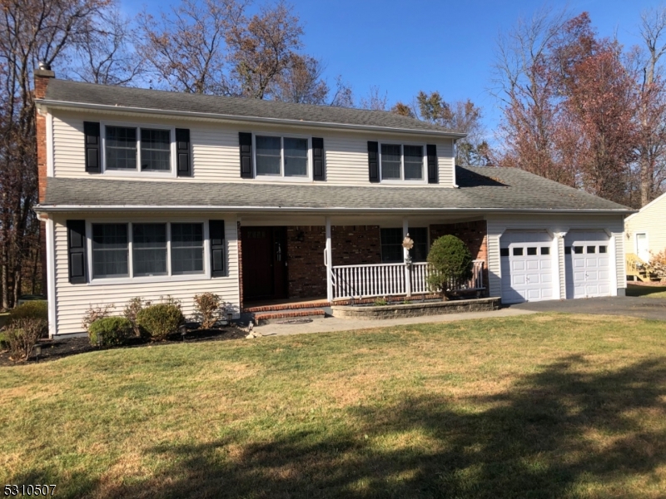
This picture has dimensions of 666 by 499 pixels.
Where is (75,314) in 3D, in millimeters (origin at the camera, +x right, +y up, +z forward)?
(-5783, -1467, 10281)

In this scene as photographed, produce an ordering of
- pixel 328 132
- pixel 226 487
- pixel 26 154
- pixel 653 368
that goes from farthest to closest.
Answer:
pixel 26 154 → pixel 328 132 → pixel 653 368 → pixel 226 487

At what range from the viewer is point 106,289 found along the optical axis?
34.6 ft

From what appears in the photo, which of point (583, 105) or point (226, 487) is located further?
point (583, 105)

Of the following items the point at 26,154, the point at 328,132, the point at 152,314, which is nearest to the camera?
the point at 152,314

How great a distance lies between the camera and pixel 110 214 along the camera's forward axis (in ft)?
34.5

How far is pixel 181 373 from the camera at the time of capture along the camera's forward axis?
6695 millimetres

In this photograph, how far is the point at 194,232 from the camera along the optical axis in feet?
37.6

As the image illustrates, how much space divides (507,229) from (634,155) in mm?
19300

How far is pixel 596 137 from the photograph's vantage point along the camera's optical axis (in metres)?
26.8

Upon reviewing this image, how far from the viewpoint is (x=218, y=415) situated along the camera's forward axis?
4.85 metres

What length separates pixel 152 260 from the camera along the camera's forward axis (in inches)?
435

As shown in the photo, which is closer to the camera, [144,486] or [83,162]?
[144,486]

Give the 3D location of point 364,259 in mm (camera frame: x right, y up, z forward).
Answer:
(1043, -348, 15305)

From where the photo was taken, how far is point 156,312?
970 centimetres

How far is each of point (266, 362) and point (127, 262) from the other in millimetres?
5369

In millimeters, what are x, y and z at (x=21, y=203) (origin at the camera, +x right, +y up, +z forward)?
(-14378, 2131, 21125)

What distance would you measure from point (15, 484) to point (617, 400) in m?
5.72

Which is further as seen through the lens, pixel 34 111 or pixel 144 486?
pixel 34 111

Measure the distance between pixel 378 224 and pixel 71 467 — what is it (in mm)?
12593

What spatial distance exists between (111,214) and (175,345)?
365cm

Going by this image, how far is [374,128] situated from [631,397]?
10688 mm

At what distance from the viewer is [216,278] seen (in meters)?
11.6
